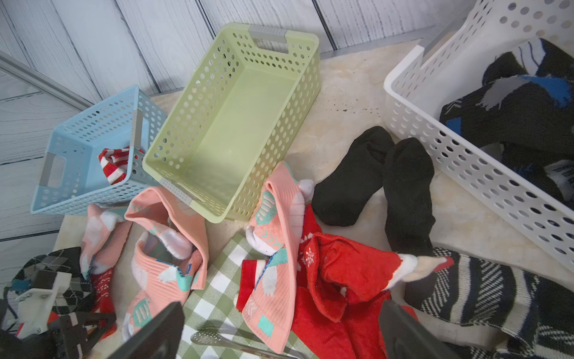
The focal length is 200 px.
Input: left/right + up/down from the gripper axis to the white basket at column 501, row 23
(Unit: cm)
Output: Move the gripper 29.3 centimeters right and 15.6 centimeters up.
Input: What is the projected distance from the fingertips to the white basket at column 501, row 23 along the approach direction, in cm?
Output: 27.9 centimeters ahead.
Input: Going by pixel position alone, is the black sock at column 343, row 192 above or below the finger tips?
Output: The black sock at column 343, row 192 appears above the finger tips in the image.
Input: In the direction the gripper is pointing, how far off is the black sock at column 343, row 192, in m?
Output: The black sock at column 343, row 192: 0.201 meters.
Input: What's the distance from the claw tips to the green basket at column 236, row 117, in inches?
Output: The green basket at column 236, row 117 is 14.8 inches away.
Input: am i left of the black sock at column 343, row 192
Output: yes
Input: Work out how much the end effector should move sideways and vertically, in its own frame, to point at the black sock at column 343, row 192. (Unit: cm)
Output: To center the black sock at column 343, row 192 on the tool axis, the gripper moves 8.7 centimeters right and 4.6 centimeters down.
